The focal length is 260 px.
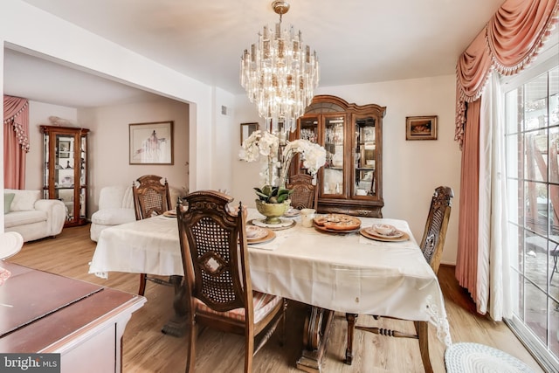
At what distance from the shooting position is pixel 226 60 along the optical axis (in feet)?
9.20

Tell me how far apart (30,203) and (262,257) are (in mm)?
4653

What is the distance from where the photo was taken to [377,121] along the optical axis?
10.1 ft

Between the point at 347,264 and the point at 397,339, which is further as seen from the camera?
the point at 397,339

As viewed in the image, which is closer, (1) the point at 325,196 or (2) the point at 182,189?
(1) the point at 325,196

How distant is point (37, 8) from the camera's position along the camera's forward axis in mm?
1859

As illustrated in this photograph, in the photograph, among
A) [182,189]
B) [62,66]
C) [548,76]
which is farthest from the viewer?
[182,189]

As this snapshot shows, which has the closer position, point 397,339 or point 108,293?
point 108,293

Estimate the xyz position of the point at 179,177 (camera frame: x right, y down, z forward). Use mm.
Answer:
(-1751, -153, 4574)

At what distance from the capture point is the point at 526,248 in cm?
191

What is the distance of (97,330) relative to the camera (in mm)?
639

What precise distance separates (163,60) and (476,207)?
3382 millimetres

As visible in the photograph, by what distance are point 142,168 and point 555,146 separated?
17.5 ft

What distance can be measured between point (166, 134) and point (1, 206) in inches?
120

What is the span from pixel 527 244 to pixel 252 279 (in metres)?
2.00

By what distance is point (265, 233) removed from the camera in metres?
1.60

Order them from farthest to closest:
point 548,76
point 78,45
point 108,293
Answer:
point 78,45 > point 548,76 > point 108,293

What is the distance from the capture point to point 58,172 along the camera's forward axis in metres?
4.83

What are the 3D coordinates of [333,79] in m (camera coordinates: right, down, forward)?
(0.69, -1.37, 3.35)

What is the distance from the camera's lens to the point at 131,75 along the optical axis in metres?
2.58

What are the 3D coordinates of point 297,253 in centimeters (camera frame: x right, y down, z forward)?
(9, 34, 134)

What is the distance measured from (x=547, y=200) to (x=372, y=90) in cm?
231

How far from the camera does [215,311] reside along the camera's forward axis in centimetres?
136
